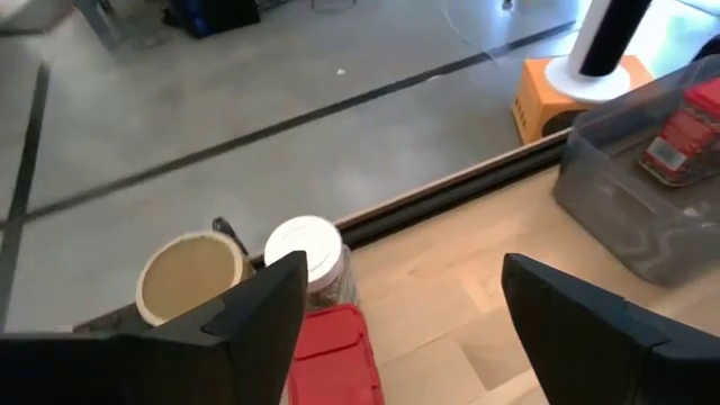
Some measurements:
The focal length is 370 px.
Query: Current distance from fingertips to the red lid @ (333, 378)?
(1) 5.2 cm (2) 11.3 cm (3) 24.8 cm
Result: 2
Query: Is the white-topped jar @ (308, 234) beyond where the jaws end up after a 5 cm advance along their pointing direction?
(1) No (2) Yes
Result: 2
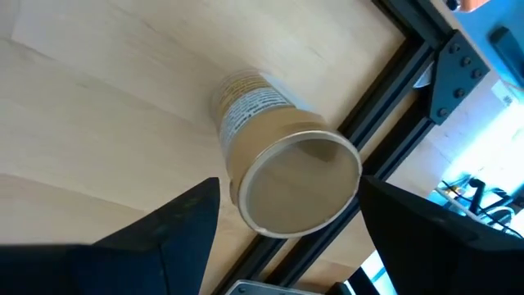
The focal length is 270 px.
Query: Current distance from fingertips to the black frame rail @ (435, 44)?
(1) 26.6 cm (2) 37.7 cm (3) 53.3 cm (4) 18.8 cm
Result: 4
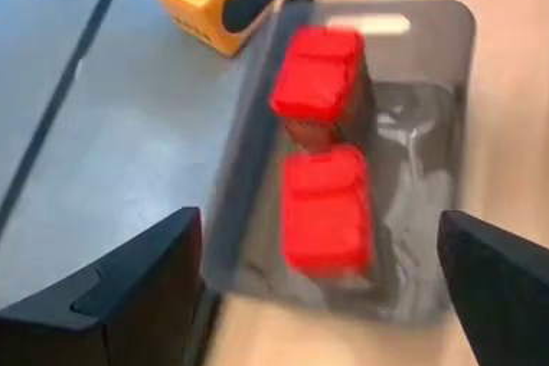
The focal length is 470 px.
Query: Current distance from fingertips to the red lid @ (324, 182)?
(1) 7.8 cm (2) 14.3 cm
Result: 2
